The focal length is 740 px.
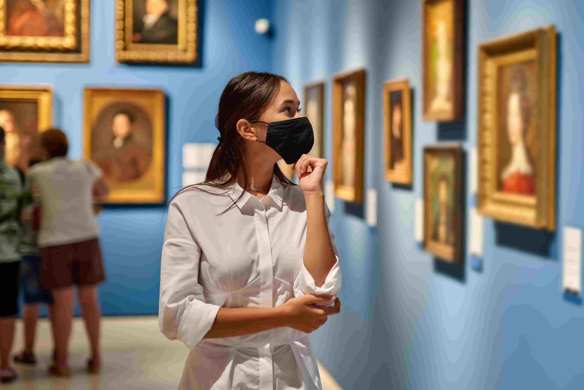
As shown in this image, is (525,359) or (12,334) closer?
(525,359)

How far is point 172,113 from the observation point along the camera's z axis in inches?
348

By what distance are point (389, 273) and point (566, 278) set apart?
7.18 ft

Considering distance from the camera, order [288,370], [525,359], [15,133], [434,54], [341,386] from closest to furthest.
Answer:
1. [288,370]
2. [525,359]
3. [434,54]
4. [341,386]
5. [15,133]

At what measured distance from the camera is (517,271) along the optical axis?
3010 millimetres

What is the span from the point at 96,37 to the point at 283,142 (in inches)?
285

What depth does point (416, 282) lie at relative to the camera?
4.25 m

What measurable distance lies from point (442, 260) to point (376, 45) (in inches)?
69.2

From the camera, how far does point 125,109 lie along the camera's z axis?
8.64m

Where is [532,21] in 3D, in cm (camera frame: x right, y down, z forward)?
(93, -67, 288)

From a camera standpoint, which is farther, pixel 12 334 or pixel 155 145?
pixel 155 145

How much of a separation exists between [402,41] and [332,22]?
187 centimetres

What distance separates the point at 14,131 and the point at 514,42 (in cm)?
680

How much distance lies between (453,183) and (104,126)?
19.2ft

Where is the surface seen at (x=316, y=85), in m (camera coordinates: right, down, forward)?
(0.22, -0.97, 6.62)

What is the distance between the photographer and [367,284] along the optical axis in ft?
17.4

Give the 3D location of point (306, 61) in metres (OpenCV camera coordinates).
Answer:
(0.14, -1.29, 7.17)

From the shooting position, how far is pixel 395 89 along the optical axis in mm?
4491

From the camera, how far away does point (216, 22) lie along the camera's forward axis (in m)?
8.90

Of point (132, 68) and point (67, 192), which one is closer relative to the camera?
point (67, 192)

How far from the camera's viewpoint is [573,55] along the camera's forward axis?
2.57 m

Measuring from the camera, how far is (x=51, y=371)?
6.41 metres

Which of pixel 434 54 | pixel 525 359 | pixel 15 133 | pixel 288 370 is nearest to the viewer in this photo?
pixel 288 370
